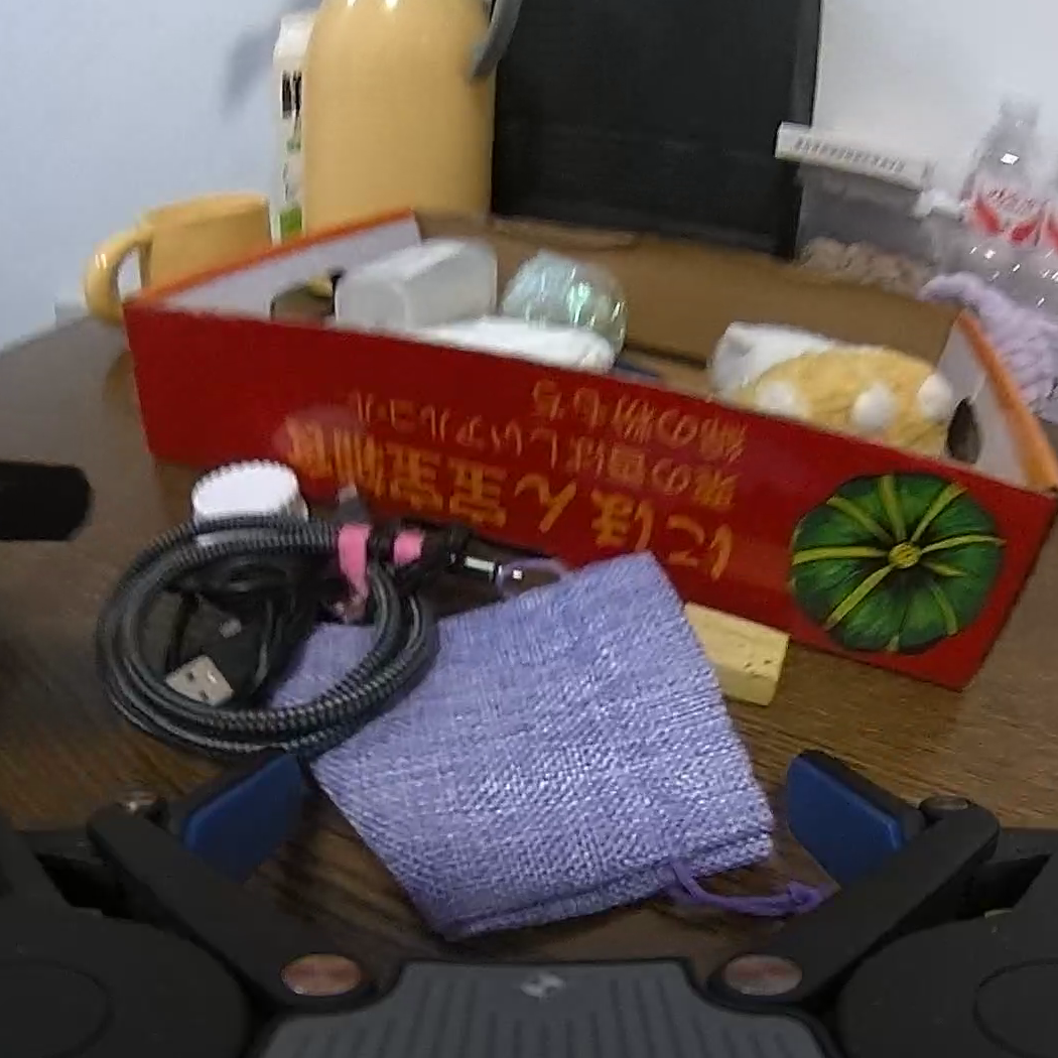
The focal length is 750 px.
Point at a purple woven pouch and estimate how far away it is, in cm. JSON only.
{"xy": [569, 758], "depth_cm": 15.8}
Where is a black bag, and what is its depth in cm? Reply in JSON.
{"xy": [664, 48], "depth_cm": 44.3}
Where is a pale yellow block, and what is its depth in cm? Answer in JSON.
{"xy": [748, 653], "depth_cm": 19.6}
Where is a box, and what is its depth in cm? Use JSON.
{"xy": [888, 557], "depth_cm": 18.7}
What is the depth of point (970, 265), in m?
0.47
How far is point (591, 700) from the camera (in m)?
0.17
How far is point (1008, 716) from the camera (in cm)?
19.5
